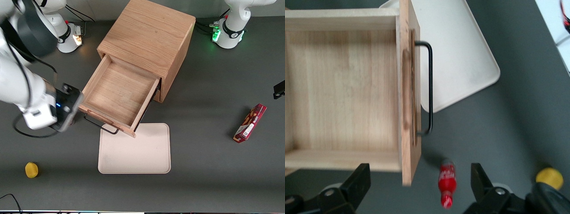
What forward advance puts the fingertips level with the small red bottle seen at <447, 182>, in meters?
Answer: 0.289
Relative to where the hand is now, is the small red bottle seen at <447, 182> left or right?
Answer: right
